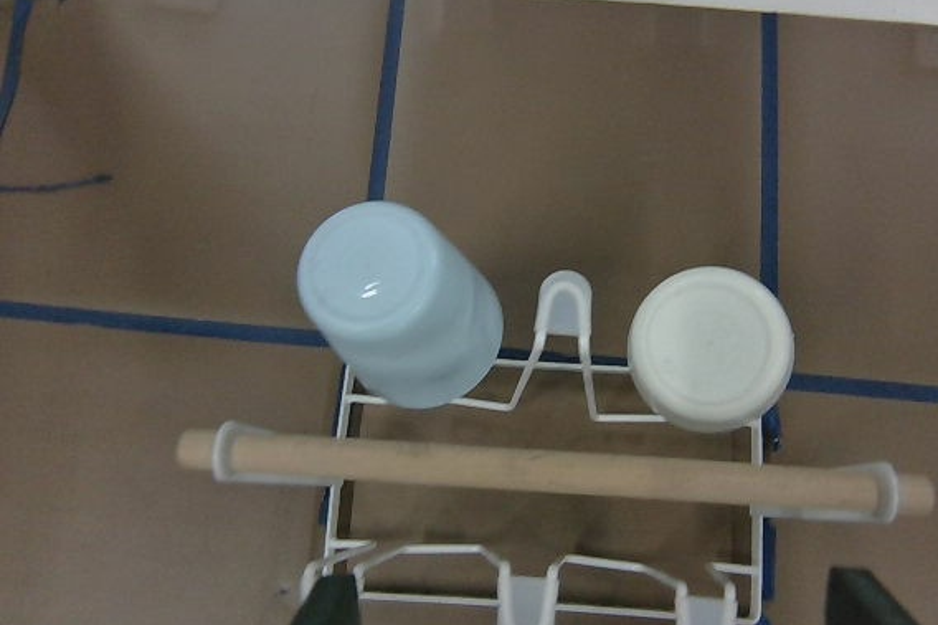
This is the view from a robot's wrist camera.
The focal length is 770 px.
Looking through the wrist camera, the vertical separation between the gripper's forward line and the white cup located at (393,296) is 50 mm up.
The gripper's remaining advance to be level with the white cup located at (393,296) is 128 mm.
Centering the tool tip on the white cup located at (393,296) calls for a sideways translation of 63 mm to the left.
